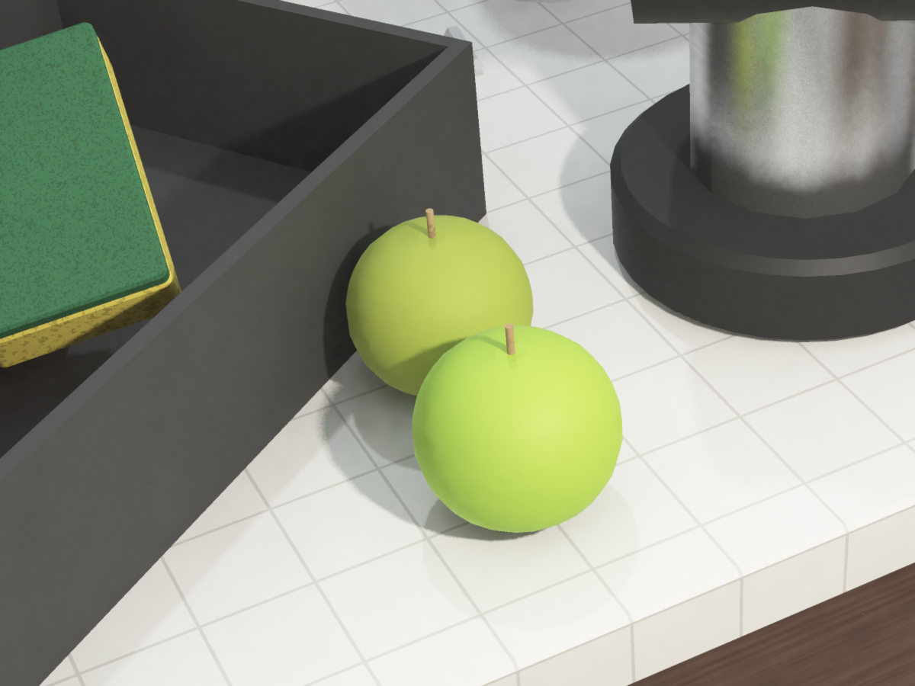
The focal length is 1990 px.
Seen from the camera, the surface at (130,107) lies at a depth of 826 mm.
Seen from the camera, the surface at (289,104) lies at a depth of 777 mm.
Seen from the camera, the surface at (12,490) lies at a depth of 553 mm.
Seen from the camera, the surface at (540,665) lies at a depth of 584 mm.
